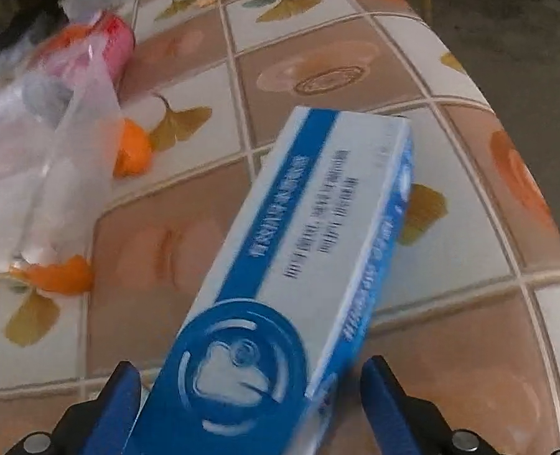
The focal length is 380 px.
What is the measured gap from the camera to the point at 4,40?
2.897 feet

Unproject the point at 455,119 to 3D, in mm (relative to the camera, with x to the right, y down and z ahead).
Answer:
(84, -53, 165)

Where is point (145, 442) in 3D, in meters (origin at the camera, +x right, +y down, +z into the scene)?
(-0.038, 0.061, 0.092)

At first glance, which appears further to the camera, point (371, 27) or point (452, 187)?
point (371, 27)

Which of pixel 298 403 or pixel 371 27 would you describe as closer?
pixel 298 403

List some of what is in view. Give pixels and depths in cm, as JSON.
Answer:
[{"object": "long blue-and-white box", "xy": [252, 356], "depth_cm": 9.7}]

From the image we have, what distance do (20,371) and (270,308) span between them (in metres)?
0.158

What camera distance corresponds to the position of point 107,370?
147mm

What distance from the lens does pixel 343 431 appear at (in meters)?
0.110

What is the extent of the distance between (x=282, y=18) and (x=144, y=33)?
147 mm

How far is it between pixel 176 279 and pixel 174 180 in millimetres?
58

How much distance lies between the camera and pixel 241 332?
10.1cm

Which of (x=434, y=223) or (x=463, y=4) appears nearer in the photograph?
(x=434, y=223)

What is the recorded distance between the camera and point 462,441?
6.9 centimetres

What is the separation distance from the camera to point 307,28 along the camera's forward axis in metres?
0.234

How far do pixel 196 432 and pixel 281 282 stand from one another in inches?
1.89

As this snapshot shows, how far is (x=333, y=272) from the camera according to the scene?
0.104 metres

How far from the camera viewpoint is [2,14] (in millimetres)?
1191
